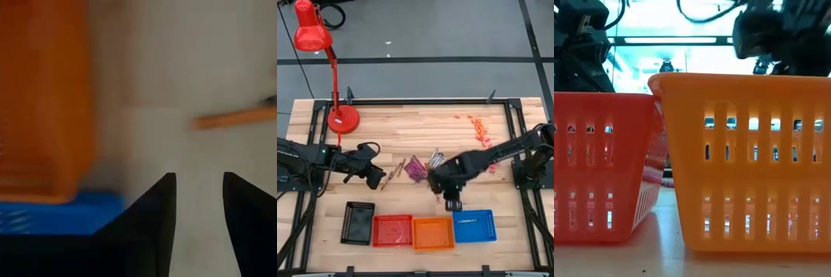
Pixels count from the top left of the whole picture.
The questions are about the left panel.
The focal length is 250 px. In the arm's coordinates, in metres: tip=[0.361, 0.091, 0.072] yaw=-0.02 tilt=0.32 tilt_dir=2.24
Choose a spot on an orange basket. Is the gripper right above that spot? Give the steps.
Orange basket: at (5, 100)
Where the gripper would land: (212, 152)
Offset right in the image ≈ -0.171 m
Offset up in the image ≈ 0.040 m
Image right, in the arm's axes = (cos(yaw), sin(yaw)) = (cos(-0.02), sin(-0.02)) = (1.000, -0.020)
Image up, in the arm's axes = (-sin(yaw), cos(yaw)) = (0.020, 1.000)
Move = offset right * image right + offset up * image up = -0.171 * (1.000, -0.020) + 0.040 * (0.020, 1.000) = (-0.170, 0.043) m
New position = tip + move = (0.361, 0.091) + (-0.170, 0.043) = (0.191, 0.134) m
Length of the move = sqrt((-0.170)^2 + 0.043^2) = 0.175 m
Lined up (within 0.02 m)? 0.175 >= 0.02, so no
